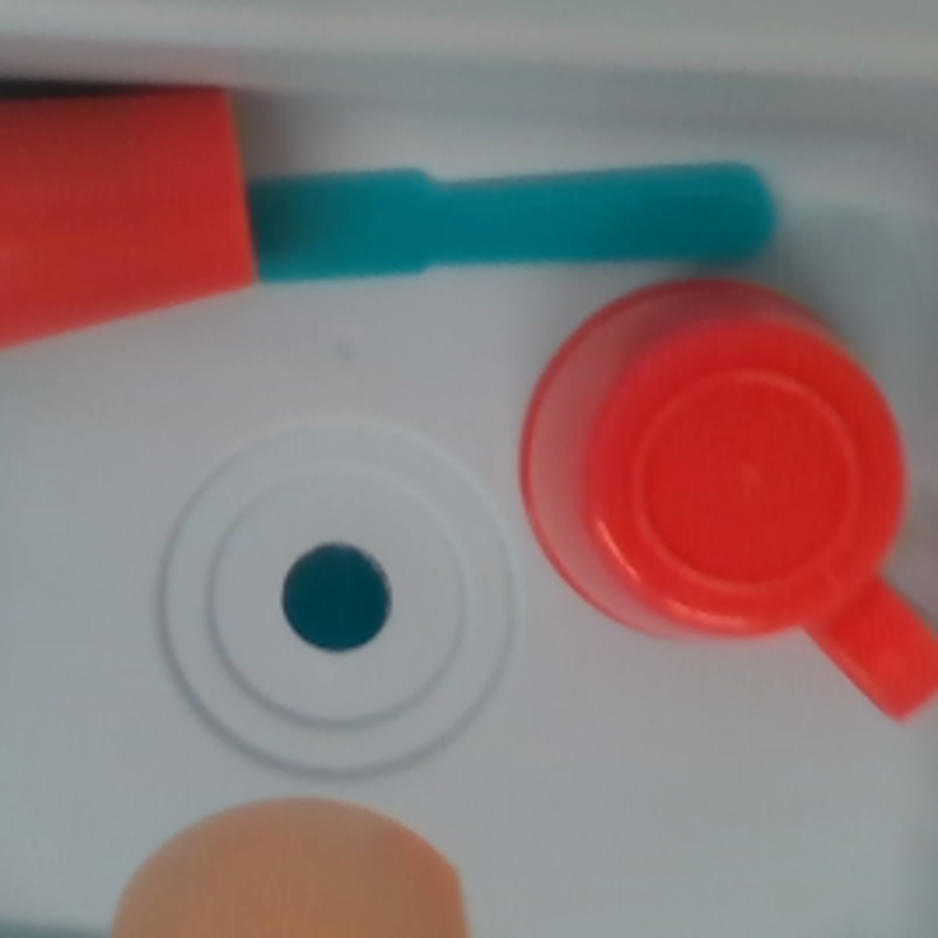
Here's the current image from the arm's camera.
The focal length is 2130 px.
Prompt: To grasp the drain at x=341, y=575, what opening width is needed?
Response: 5.7 centimeters

Prompt: whats closer to the camera the drain at x=341, y=575 or the red cup at x=712, y=453
Response: the red cup

